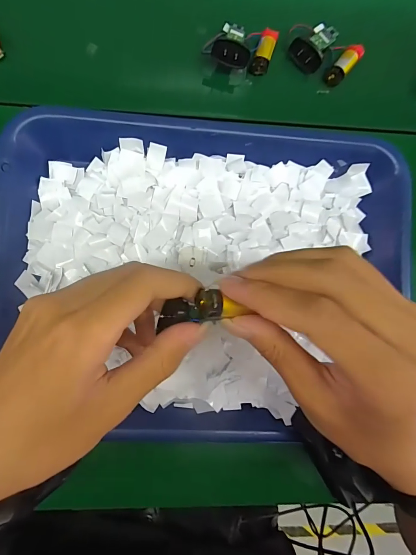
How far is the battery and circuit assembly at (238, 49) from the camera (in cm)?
28.1
